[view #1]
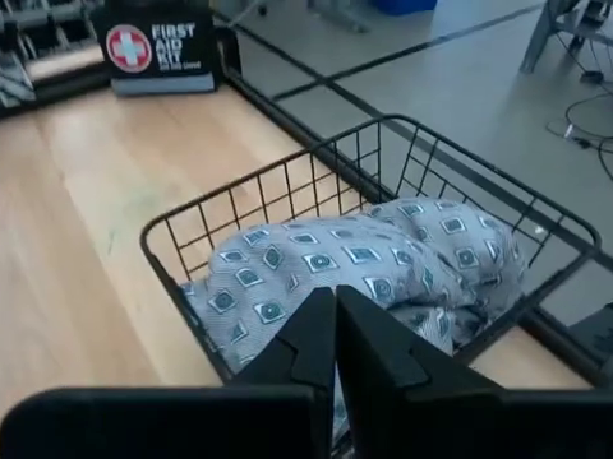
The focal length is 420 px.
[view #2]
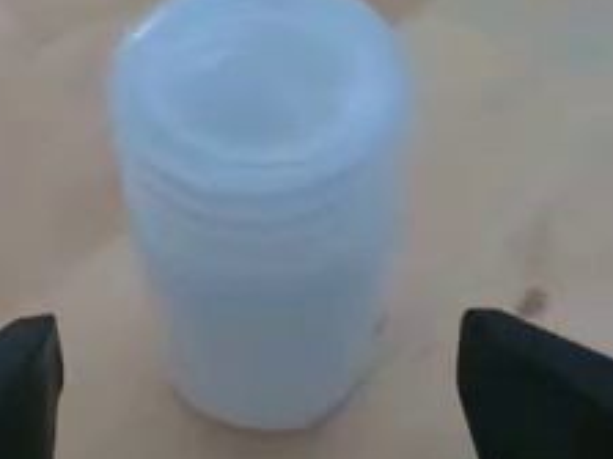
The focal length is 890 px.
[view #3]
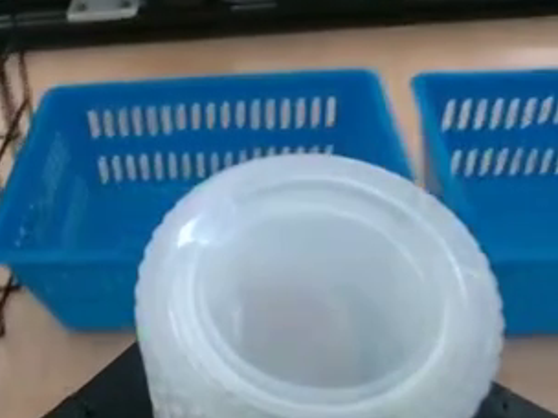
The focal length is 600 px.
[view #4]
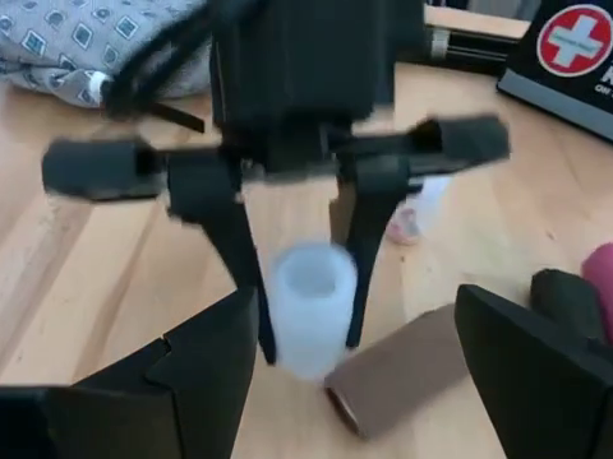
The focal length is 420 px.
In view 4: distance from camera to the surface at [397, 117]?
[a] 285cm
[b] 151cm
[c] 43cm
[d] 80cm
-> [c]
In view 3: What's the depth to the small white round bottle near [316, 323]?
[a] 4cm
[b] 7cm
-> [b]
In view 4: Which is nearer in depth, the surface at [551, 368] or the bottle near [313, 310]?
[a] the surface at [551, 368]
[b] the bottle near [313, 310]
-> [a]
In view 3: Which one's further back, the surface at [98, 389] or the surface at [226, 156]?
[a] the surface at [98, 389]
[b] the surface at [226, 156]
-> [b]
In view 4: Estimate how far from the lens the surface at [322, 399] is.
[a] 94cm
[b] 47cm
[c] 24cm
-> [c]
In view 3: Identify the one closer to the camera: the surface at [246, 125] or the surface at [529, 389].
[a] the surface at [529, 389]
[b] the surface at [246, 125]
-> [a]
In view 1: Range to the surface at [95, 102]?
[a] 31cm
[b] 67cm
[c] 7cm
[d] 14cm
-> [b]
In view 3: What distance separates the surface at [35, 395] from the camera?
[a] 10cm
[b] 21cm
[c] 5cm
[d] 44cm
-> [b]
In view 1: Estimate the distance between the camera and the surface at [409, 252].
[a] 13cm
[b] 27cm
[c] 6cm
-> [b]
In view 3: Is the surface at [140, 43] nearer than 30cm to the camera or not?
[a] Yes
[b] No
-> [b]
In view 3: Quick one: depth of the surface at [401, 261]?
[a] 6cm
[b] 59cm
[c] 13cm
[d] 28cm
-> [a]
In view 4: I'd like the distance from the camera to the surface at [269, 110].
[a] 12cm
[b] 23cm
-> [a]
